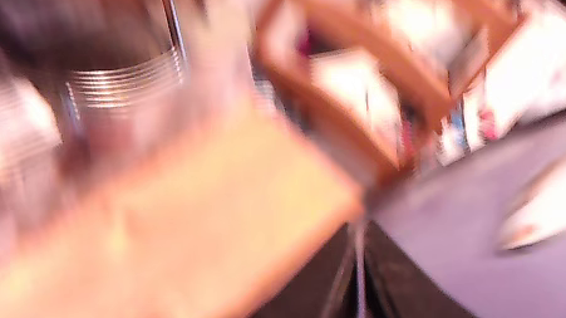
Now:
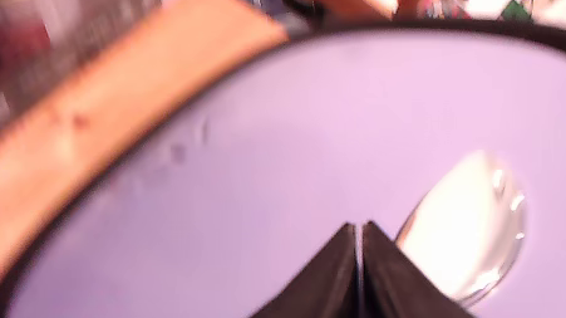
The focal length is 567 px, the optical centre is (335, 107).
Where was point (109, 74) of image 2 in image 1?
[164, 180]
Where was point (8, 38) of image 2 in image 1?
[102, 135]
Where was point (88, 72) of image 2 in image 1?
[144, 173]
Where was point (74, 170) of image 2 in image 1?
[121, 274]
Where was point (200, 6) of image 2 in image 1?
[250, 128]
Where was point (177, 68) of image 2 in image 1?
[226, 185]
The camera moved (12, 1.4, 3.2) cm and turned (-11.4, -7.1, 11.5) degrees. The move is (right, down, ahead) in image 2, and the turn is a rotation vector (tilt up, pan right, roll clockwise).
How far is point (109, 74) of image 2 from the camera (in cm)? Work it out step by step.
In image 1: (164, 180)
Lens distortion: small
Without the rotation = (164, 180) rotated by (11.4, 7.1, -11.5) degrees = (245, 91)
Disparity in x = 245 − 109 = 136 px
Pixels from centre = 245 − 335 = -90 px
Depth = (focal length × move right − pixels from centre × move ahead) ÷ disparity = (567 × 12 − (-90) × 3.2) ÷ 136 = (6804 − (-288)) ÷ 136 = 7092 ÷ 136 = 52.1 cm
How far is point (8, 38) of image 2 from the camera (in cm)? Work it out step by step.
In image 1: (102, 135)
Lens distortion: small
Without the rotation = (102, 135) rotated by (11.4, 7.1, -11.5) degrees = (178, 61)
Disparity in x = 178 − 8 = 170 px
Pixels from centre = 178 − 335 = -157 px
Depth = (focal length × move right − pixels from centre × move ahead) ÷ disparity = (567 × 12 − (-157) × 3.2) ÷ 170 = (6804 − (-502.4)) ÷ 170 = 7306.4 ÷ 170 = 43.0 cm
